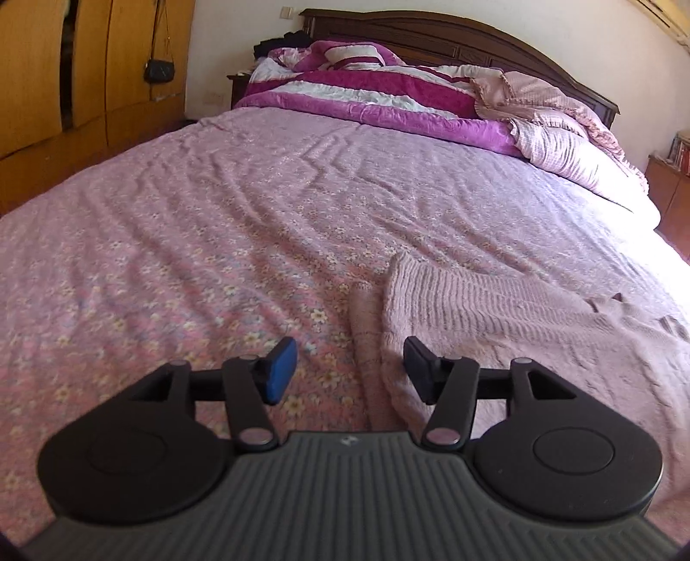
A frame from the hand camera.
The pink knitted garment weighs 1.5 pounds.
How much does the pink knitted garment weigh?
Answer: The pink knitted garment weighs 1.5 pounds.
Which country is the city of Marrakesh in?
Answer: Morocco
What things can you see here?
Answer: A bed, a floral sheet, a pink knitted garment, striped bedding, a headboard, wooden cabinets, a small black bag and a black gripper.
Tell me the distance from the camera to the headboard at x=453, y=39. Tell me briefly.
Answer: Looks like 150.7 cm.
Say the depth of the black bag at x=159, y=71. Tell me briefly.
Answer: The camera is 160.2 cm from the black bag at x=159, y=71.
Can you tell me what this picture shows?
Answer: A robot's black gripper reaches over a bed with a floral sheet, where a pale pink knitted garment lies in front and rumpled bedding is piled near the headboard.
What's the camera depth reading for the flowered bedsheet at x=215, y=241? Tell me briefly.
Answer: I'd estimate 28.5 cm.
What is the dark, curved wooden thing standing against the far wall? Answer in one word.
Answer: Headboard
